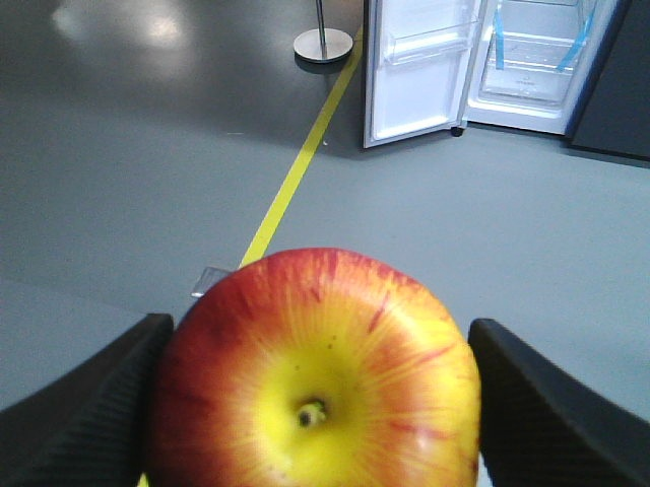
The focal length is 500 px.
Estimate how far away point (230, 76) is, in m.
2.23
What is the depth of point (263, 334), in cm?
10.1
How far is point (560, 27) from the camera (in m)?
1.90
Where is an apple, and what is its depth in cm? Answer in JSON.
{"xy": [317, 370], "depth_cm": 10.0}
